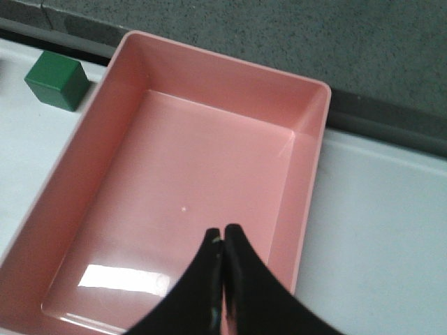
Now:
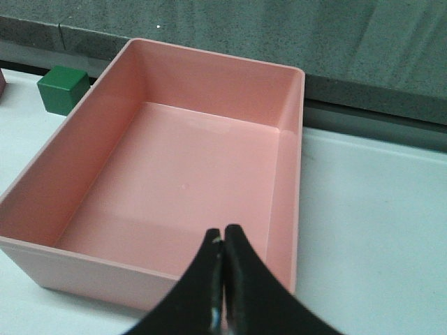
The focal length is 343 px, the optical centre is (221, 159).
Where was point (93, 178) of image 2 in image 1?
[92, 197]
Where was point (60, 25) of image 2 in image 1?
[43, 5]
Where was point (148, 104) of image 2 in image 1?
[152, 92]
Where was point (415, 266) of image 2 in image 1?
[408, 312]
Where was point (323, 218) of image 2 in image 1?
[325, 251]
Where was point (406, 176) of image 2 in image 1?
[427, 200]
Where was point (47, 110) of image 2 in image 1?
[39, 100]
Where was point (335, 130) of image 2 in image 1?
[359, 134]
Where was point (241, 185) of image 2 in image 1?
[244, 209]
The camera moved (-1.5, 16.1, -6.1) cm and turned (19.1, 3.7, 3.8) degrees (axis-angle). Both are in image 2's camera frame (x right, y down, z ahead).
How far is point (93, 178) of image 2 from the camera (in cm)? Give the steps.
In image 1: (92, 197)
Lens distortion: small
With the camera's turn undone = (92, 197) rotated by (-19.1, -3.7, -3.8) degrees = (58, 336)
Shift in y = 336 - 178 = 158 px
Pixels from centre = 336 - 159 = 177 px
Depth = (focal length * move down - pixels from centre * move ahead) / shift = (343 * 16.1 - 177 * (-6.1)) / 158 = (5522.3 - (-1079.7)) / 158 = 6602 / 158 = 41.8 cm
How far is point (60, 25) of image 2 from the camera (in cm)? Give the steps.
In image 1: (43, 5)
Lens distortion: small
With the camera's turn undone = (43, 5) rotated by (-19.1, -3.7, -3.8) degrees = (24, 137)
Shift in y = 137 - 25 = 112 px
Pixels from centre = 137 - 159 = -22 px
Depth = (focal length * move down - pixels from centre * move ahead) / shift = (343 * 16.1 - (-22) * (-6.1)) / 112 = (5522.3 - 134.2) / 112 = 5388.1 / 112 = 48.1 cm
